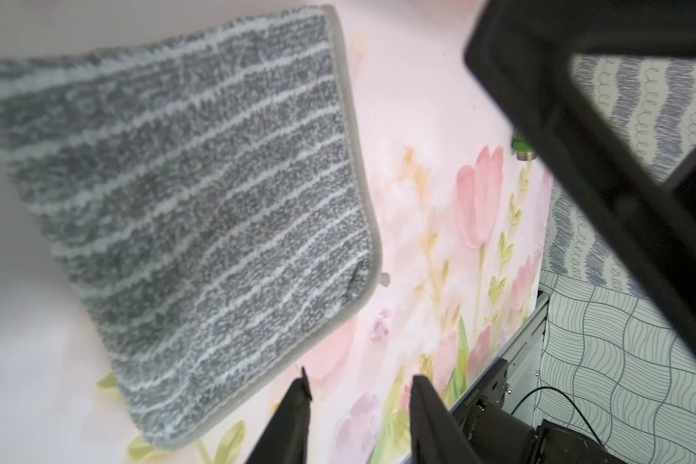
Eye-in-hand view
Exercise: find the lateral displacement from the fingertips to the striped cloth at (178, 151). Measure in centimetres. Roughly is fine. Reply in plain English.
Roughly 6 centimetres to the left for the striped cloth at (178, 151).
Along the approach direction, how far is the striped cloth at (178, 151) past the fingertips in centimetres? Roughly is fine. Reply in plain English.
4 centimetres along the approach axis.
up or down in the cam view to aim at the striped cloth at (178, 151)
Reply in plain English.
Up in the wrist-cam view.
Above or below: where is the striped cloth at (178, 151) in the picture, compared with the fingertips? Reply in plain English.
The striped cloth at (178, 151) appears above the fingertips in the picture.
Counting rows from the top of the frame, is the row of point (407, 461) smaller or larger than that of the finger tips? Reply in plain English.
The row number is larger for point (407, 461).
